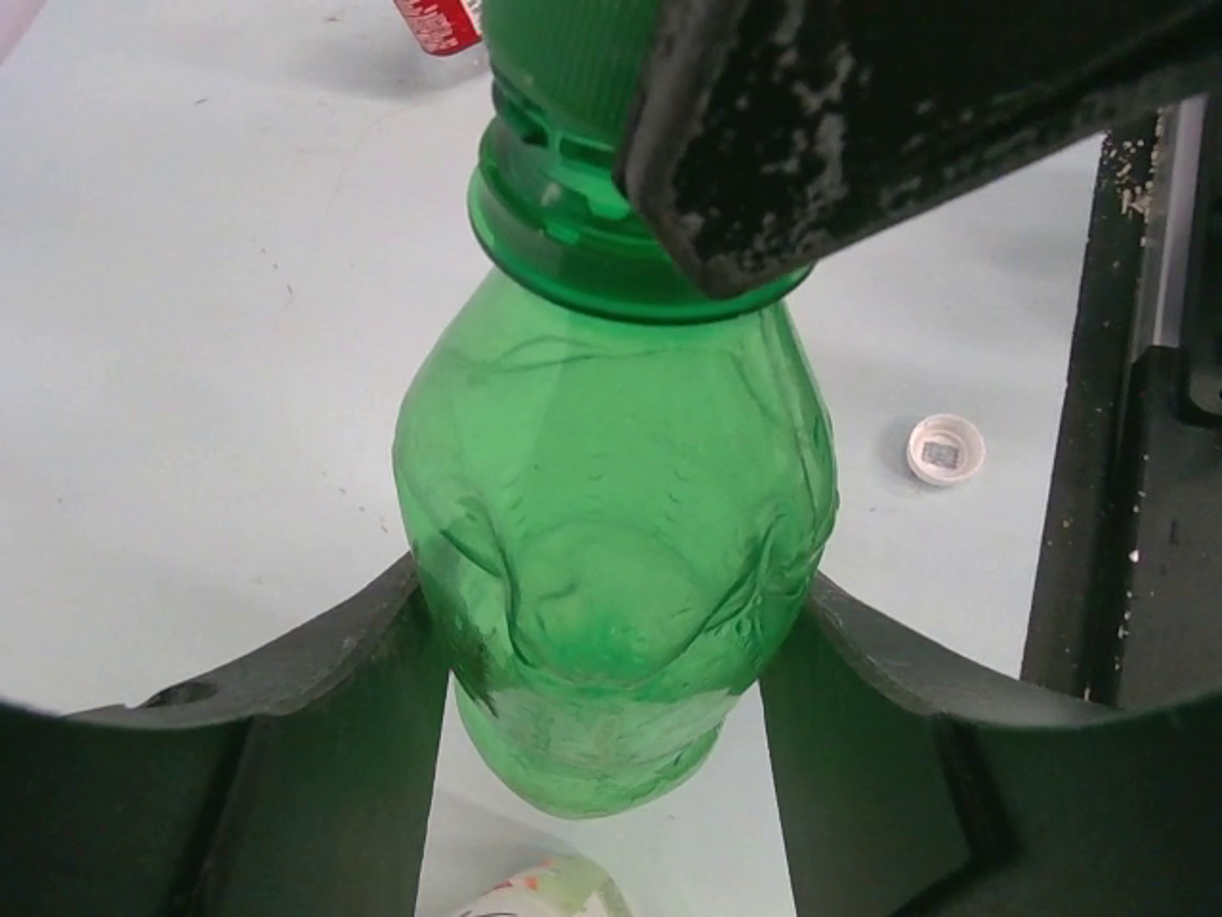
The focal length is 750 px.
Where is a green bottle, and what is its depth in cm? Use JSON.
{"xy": [617, 469], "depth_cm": 8.4}
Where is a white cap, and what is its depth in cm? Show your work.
Pixel: (944, 444)
Endpoints: (907, 450), (984, 450)
Size in pixels = 984 - 907 = 77 px
Physical size ~ 3.3 cm
Distance from the camera = focal length * physical size / size in pixels = 750 * 3.3 / 77 = 32.1 cm
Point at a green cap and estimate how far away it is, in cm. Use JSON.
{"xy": [569, 56], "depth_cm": 5.5}
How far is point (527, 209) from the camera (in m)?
0.071
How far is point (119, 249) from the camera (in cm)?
44.0
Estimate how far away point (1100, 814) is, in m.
0.049
